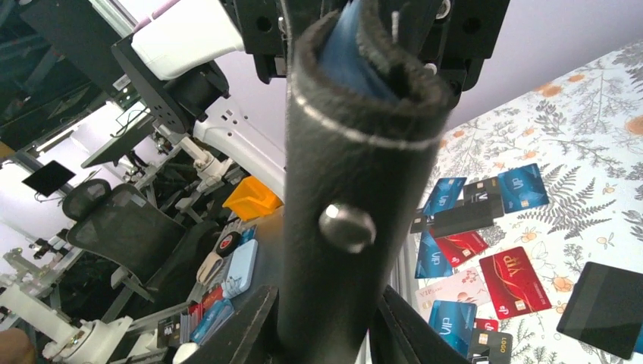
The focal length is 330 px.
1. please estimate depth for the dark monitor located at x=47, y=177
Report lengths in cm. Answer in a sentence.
Measured from the camera, the dark monitor located at x=47, y=177 is 296.1 cm away.
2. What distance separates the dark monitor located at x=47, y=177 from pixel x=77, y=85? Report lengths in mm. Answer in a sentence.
The vector from the dark monitor located at x=47, y=177 to pixel x=77, y=85 has a length of 1186 mm.
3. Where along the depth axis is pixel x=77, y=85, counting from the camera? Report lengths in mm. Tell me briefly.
The camera is separated from pixel x=77, y=85 by 3540 mm.
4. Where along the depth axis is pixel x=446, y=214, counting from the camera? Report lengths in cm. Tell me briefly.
Pixel x=446, y=214 is at a depth of 51.0 cm.
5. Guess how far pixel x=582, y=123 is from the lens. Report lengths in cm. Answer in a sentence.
The estimated depth of pixel x=582, y=123 from the camera is 47.3 cm.
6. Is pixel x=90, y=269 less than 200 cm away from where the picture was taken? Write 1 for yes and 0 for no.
0
